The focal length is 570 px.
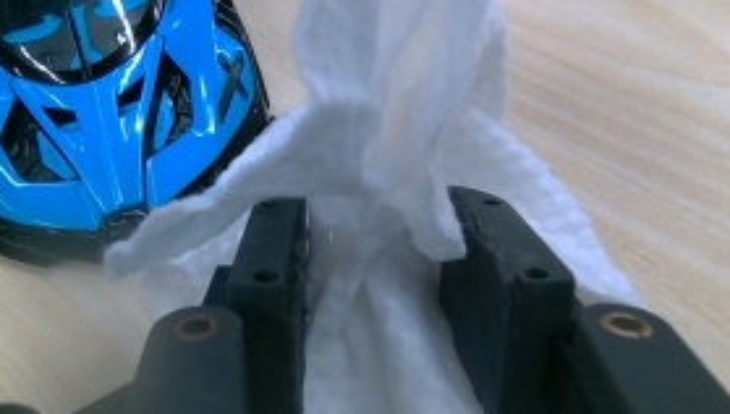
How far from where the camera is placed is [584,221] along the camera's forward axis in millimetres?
108

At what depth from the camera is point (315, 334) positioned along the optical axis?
93 millimetres

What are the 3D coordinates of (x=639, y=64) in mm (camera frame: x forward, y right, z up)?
(137, 64, 33)

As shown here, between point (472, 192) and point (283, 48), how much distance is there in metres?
0.07

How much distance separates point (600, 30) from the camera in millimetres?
141

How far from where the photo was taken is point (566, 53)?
0.14 metres

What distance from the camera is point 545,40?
0.460ft

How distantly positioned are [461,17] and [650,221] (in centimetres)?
5.6

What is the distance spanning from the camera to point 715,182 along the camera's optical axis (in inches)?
4.81

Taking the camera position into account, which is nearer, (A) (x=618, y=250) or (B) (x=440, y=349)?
(B) (x=440, y=349)

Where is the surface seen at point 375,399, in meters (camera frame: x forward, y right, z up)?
(0.088, 0.001, -0.030)

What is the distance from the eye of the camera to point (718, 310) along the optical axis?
0.361 ft

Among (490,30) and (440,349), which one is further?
(490,30)

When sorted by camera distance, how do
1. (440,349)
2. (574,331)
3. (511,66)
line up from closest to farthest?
(574,331), (440,349), (511,66)

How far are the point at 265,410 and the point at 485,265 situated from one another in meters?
0.04

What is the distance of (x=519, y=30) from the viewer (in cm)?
14.2

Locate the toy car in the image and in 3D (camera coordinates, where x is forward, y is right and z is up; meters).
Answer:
[87,72], at (0.110, -0.056, 0.027)

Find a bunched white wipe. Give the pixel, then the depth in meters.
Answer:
(401, 124), 0.104 meters
